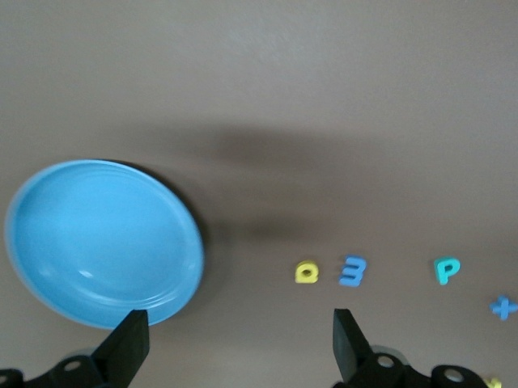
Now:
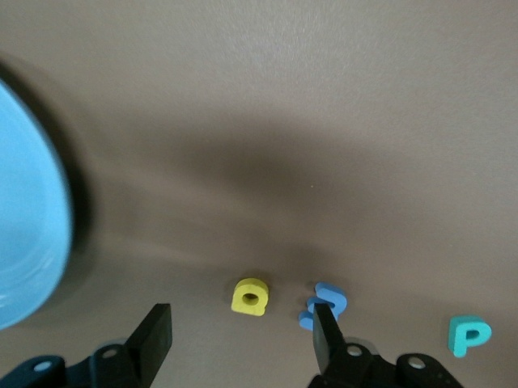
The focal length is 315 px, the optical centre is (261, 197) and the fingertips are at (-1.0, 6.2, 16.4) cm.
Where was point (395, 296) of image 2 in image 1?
[395, 253]
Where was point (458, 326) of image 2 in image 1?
[438, 264]
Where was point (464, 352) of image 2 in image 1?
[446, 280]
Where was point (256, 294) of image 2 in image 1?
[310, 269]
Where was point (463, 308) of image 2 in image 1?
[439, 252]
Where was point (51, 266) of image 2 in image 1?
[195, 266]
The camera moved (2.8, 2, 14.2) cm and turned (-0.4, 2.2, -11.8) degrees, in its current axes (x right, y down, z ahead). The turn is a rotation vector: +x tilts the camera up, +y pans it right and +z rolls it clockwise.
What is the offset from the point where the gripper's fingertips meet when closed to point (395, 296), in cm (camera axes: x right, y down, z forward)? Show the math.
Same point in image 1: (395, 253)
Lens distortion: small
With the camera's turn undone = (395, 253) rotated by (0.4, -2.2, 11.8) degrees = (367, 275)
Disparity in x = 367 - 395 = -28 px
Pixels from centre = 367 - 261 = 106 px
Depth = (focal length · move right - pixels from centre · move ahead) / disparity = (315 · 2.8 - 106 · 14.2) / (-28) = (882 - 1505.2) / (-28) = -623.2 / (-28) = 22.3 cm
Right of the camera = (x - centre x) · depth / focal length = (395 - 261) · 22.3 / 315 = 9.5 cm
Down from the camera = (y - centre y) · depth / focal length = (296 - 197) · 22.3 / 315 = 7.0 cm
Offset = (right, down, depth) - fingertips = (9.5, 7.0, 22.3) - (-1.0, 6.2, 16.4) = (10.5, 0.8, 5.9) cm
Between the fingers? no
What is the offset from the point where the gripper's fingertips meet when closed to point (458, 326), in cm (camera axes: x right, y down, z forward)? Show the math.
Same point in image 1: (438, 264)
Lens distortion: small
With the camera's turn undone = (438, 264) rotated by (0.4, -2.2, 11.8) degrees = (406, 293)
Disparity in x = 406 - 458 = -52 px
Pixels from centre = 406 - 261 = 145 px
Depth = (focal length · move right - pixels from centre · move ahead) / disparity = (315 · 2.8 - 145 · 14.2) / (-52) = (882 - 2059) / (-52) = -1177 / (-52) = 22.6 cm
Right of the camera ≈ 14.3 cm
Down from the camera ≈ 9.4 cm
Offset = (right, down, depth) - fingertips = (14.3, 9.4, 22.6) - (-1.0, 6.2, 16.4) = (15.3, 3.2, 6.2) cm
Between the fingers? no
